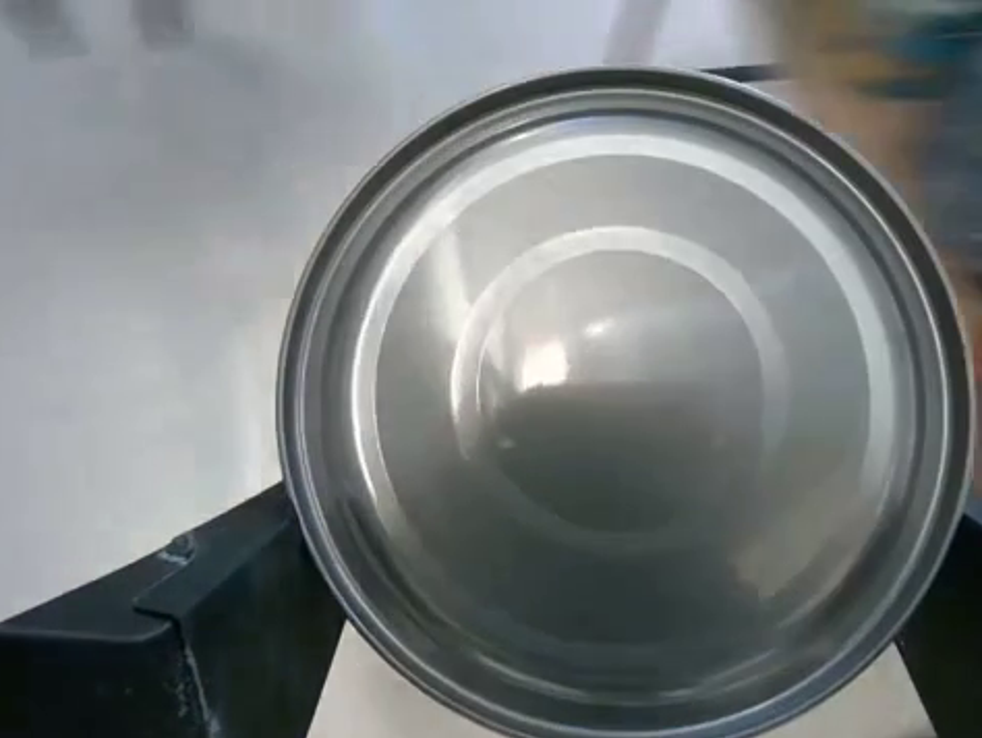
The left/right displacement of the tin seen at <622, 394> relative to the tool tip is 0.3 cm to the left.
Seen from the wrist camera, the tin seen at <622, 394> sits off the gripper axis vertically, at 2.5 cm up.
